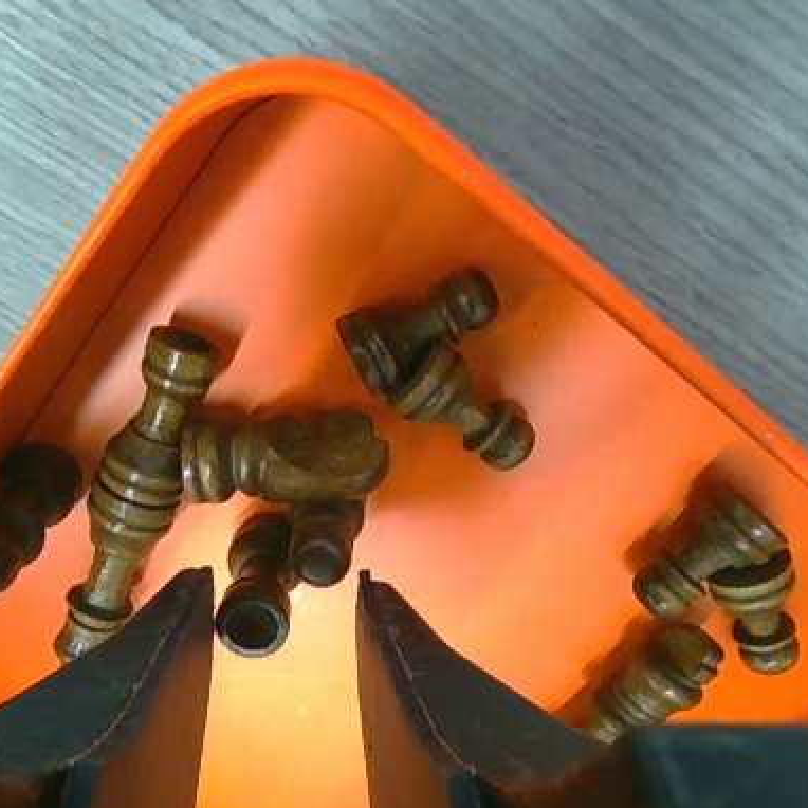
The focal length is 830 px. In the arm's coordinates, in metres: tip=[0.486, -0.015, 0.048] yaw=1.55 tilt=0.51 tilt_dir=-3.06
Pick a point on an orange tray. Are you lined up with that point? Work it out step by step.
Orange tray: pixel (297, 195)
Where the gripper would land: (282, 584)
Gap right in the picture ~ 0.001 m
Gap up in the picture ~ 0.066 m
Picture right, in the arm's axes = (cos(yaw), sin(yaw)) = (cos(1.55), sin(1.55)) = (0.021, 1.000)
Picture up, in the arm's axes = (-sin(yaw), cos(yaw)) = (-1.000, 0.021)
Move = gap right * picture right + gap up * picture up = 0.001 * (0.021, 1.000) + 0.066 * (-1.000, 0.021) = (-0.066, 0.002) m
New position = tip + move = (0.486, -0.015) + (-0.066, 0.002) = (0.420, -0.013) m
Distance to move = sqrt((-0.066)**2 + 0.002**2) = 0.066 m
Lined up (within 0.02 m)? 0.066 >= 0.02, so no
